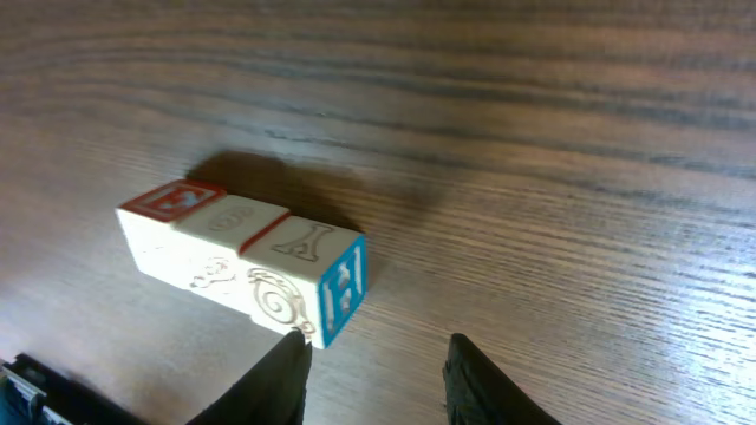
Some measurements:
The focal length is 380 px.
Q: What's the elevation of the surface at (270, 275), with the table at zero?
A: 3.2 cm.
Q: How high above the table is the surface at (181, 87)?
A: 0.0 cm.
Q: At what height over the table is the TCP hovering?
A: 4.3 cm.
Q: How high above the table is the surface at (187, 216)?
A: 2.4 cm.
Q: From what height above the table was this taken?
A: 10.4 cm.
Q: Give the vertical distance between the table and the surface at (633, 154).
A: 0.0 cm.
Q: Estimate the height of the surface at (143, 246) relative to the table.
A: 3.3 cm.
